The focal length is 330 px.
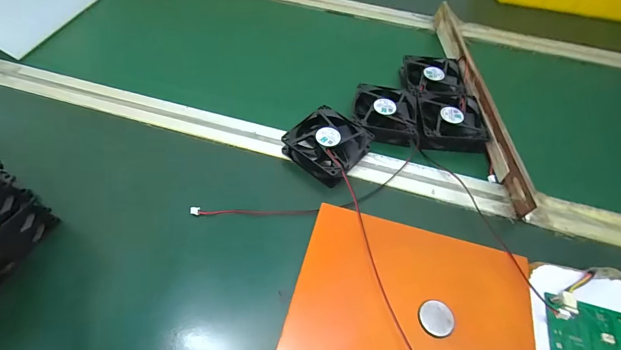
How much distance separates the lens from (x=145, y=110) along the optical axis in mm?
433

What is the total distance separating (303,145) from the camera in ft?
1.347

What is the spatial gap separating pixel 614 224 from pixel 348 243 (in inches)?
11.77

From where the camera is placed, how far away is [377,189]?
37.9 centimetres

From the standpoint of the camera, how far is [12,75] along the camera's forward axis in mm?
453

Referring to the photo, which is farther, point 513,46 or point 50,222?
point 513,46

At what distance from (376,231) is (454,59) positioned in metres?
0.331

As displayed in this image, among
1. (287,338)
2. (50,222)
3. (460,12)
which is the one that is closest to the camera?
(287,338)

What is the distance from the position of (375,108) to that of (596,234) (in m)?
0.275

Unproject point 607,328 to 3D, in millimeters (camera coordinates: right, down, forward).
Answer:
(250, 129, 279)

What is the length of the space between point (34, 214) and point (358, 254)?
0.993 ft

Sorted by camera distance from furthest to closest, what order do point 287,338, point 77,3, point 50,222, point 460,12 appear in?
point 460,12, point 77,3, point 50,222, point 287,338

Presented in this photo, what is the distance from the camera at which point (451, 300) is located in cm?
28.8

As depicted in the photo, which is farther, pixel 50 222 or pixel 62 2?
pixel 62 2

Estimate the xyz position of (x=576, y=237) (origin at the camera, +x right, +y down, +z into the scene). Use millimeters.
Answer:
(284, 67, 354)

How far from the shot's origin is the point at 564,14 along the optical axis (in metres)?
0.661

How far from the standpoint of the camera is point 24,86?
43.5 cm

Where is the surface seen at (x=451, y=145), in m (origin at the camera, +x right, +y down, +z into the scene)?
(0.173, -0.036, 0.405)

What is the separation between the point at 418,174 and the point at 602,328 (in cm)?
20.8

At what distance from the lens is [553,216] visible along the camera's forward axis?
0.366m

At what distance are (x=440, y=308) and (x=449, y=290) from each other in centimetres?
2.1

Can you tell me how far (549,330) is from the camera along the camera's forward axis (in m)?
0.281

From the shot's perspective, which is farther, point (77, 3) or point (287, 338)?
point (77, 3)
